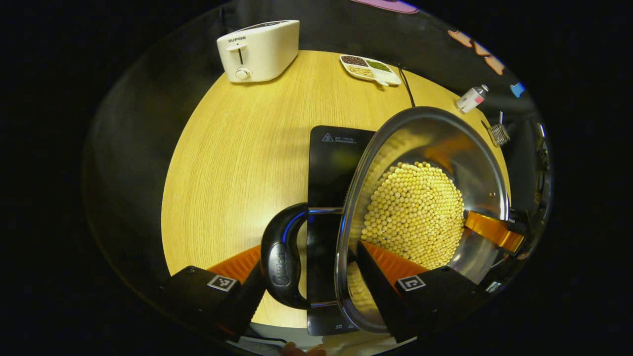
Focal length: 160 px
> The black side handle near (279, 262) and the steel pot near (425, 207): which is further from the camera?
the steel pot
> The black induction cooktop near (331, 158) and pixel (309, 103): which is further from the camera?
pixel (309, 103)
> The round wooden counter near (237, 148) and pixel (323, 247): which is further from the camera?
the round wooden counter near (237, 148)
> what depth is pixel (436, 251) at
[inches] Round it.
roughly 5 inches
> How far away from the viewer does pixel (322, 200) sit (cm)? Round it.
roughly 14 centimetres
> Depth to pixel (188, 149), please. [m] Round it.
roughly 0.18 metres
